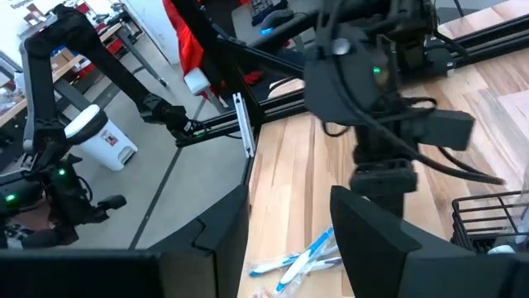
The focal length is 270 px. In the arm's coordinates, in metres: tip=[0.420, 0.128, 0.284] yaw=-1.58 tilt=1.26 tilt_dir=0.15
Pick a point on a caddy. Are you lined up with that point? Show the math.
Caddy: at (496, 219)
Spot straight below the gripper: below the picture
Gap right in the picture ≈ 0.156 m
Gap up in the picture ≈ 0.118 m
Picture right, in the arm's axes = (cos(yaw), sin(yaw)) = (cos(-1.58), sin(-1.58)) = (-0.009, -1.000)
Picture up, in the arm's axes = (-sin(yaw), cos(yaw)) = (1.000, -0.009)
Move = gap right × picture right + gap up × picture up = 0.156 × (-0.009, -1.000) + 0.118 × (1.000, -0.009) = (0.117, -0.157) m
Goal = tip + move = (0.420, 0.128) + (0.117, -0.157) = (0.537, -0.029) m
Distance to move = √(0.117² + (-0.157)²) = 0.196 m
Lined up (within 0.02 m)? 0.196 ≥ 0.02, so no
